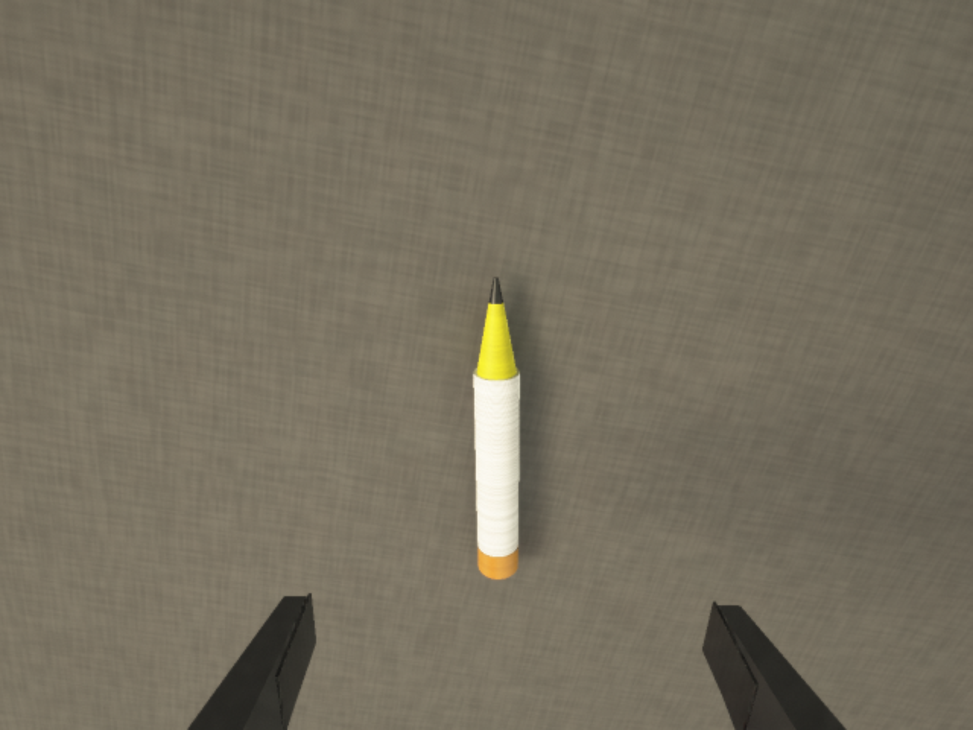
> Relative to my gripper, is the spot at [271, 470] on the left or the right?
left
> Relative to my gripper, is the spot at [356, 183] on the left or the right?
left
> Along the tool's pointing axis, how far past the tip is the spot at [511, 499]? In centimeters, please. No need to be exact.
9
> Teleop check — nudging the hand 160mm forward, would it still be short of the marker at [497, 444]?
No.
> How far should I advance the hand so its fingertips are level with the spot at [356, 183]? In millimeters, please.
101
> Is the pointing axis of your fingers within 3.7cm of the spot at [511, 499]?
Yes.
